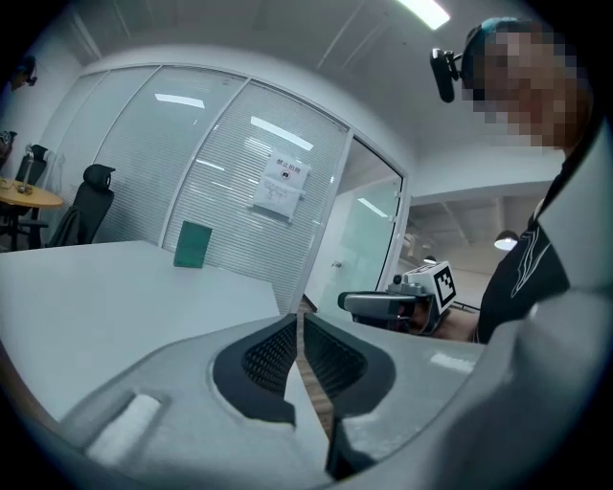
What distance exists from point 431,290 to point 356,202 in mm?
2321

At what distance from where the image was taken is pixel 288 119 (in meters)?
1.07

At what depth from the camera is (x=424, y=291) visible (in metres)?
0.17

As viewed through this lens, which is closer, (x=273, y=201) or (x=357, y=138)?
(x=273, y=201)

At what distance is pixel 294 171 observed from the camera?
110.1 centimetres

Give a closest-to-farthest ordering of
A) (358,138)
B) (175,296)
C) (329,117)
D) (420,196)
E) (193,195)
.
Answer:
1. (175,296)
2. (193,195)
3. (329,117)
4. (358,138)
5. (420,196)

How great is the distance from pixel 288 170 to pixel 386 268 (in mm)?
1466

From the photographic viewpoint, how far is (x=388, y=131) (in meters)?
1.50

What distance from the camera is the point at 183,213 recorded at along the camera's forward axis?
2.791 feet

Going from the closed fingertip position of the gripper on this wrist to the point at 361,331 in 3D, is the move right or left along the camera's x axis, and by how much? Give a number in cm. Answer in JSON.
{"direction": "right", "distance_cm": 2.7}

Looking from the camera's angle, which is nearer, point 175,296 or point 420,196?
point 175,296

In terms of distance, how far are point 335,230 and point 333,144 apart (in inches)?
59.65

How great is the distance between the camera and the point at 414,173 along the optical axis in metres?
1.69

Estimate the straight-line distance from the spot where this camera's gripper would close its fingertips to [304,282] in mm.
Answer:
1119

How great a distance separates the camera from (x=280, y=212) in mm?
1085

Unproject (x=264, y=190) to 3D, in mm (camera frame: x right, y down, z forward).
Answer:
(-299, -392, 1029)

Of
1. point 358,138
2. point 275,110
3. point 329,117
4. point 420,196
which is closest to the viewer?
point 275,110

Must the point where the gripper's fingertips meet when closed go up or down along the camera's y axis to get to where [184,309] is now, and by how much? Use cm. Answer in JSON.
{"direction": "down", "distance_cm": 17.1}

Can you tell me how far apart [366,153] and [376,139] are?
0.24 m

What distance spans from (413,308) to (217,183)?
1.22 meters

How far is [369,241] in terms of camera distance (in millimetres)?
1851

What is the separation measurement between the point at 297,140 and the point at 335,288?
1.98 metres

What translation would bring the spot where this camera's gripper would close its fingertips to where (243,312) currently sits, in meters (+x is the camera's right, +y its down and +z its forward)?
(-0.253, 0.227, 0.415)

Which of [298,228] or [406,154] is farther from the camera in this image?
[406,154]

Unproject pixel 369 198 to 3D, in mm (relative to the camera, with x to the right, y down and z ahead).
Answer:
(980, -680, 2046)

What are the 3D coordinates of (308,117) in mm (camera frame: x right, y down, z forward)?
(40, -1215, 1134)

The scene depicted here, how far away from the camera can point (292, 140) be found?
1.10 m
